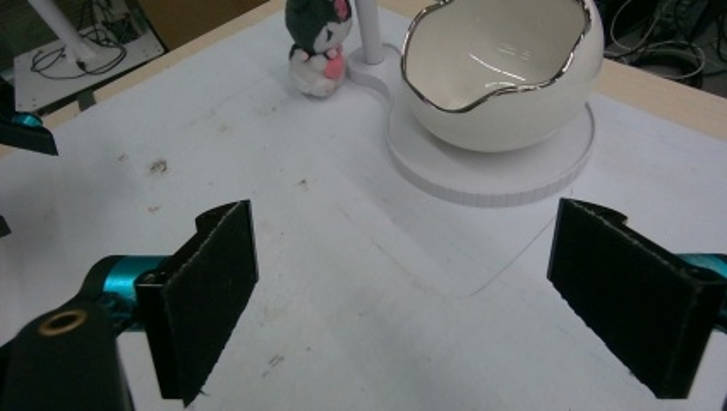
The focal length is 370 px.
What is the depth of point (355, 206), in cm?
29.1
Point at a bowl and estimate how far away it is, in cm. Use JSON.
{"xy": [503, 57], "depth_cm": 30.0}
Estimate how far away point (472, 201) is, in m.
0.271
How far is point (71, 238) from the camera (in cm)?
32.1
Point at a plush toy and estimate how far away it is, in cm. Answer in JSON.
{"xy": [319, 21], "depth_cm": 32.1}
